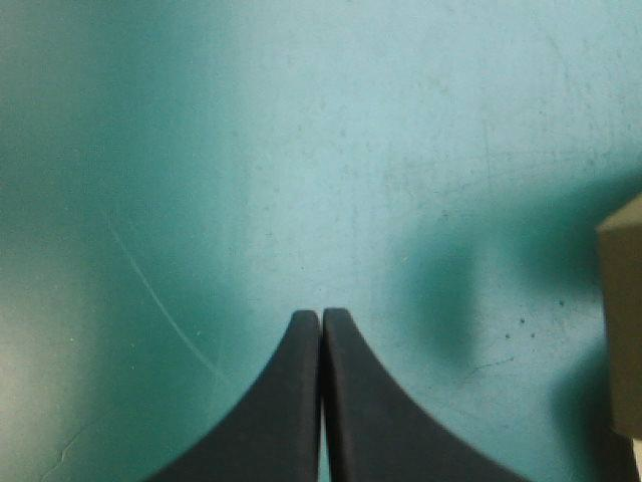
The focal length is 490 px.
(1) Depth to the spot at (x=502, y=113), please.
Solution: 31.9 cm
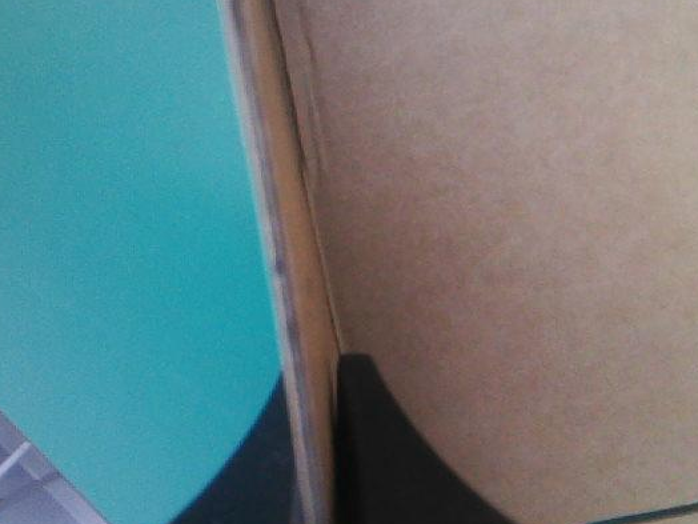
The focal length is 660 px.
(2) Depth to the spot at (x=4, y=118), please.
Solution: 38.2 cm
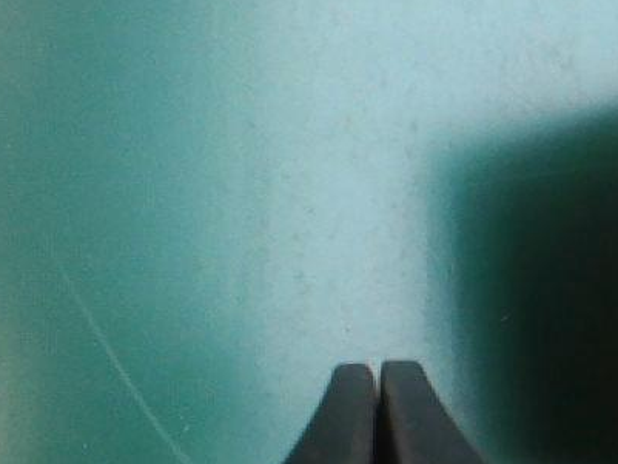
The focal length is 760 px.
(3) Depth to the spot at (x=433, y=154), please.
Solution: 29.3 cm
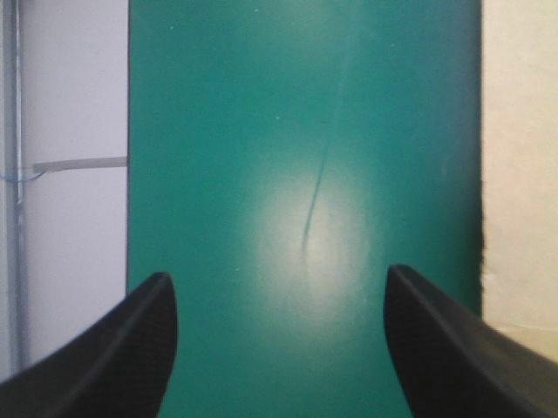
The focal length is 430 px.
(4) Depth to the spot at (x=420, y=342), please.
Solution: 9.4 cm
